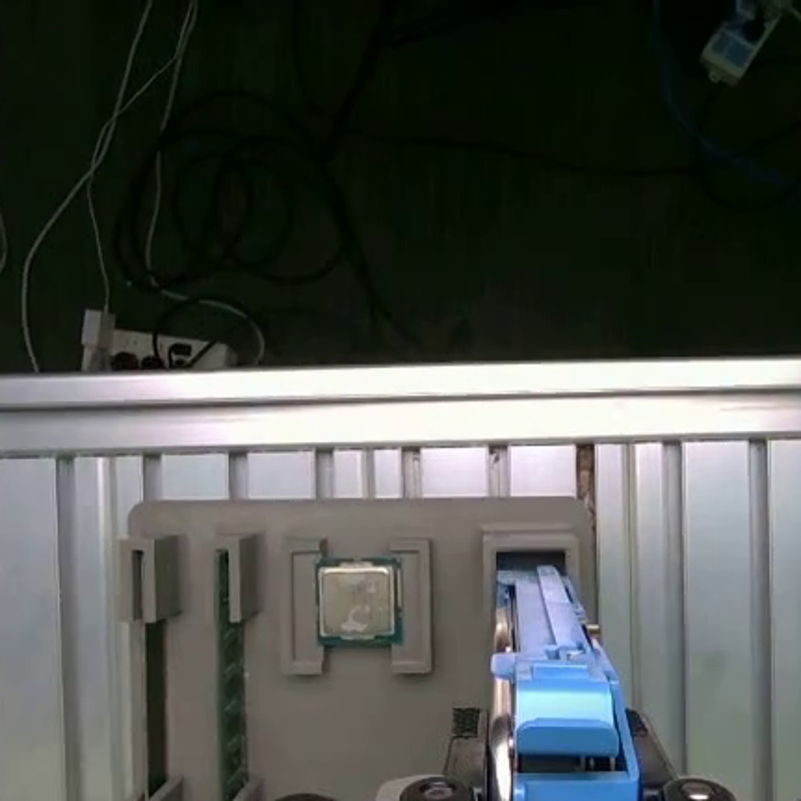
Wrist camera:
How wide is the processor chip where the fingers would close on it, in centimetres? approx. 3.5 cm
